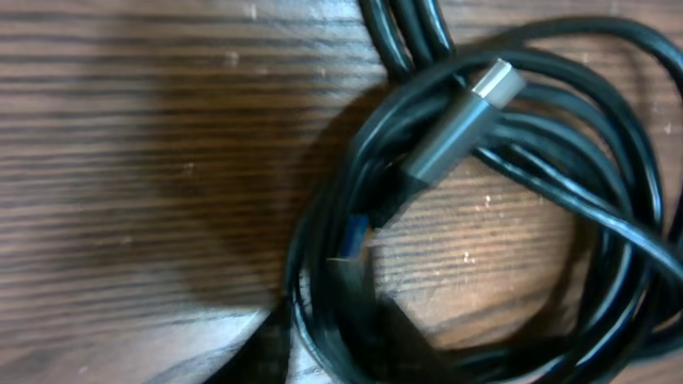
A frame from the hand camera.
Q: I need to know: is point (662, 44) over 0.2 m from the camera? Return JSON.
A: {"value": false}
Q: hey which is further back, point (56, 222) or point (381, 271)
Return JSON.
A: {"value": "point (381, 271)"}
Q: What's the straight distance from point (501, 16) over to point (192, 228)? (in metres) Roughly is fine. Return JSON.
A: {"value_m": 0.09}
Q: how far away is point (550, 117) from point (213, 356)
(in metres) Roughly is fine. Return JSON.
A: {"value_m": 0.12}
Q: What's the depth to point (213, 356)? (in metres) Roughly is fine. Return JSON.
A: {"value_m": 0.10}
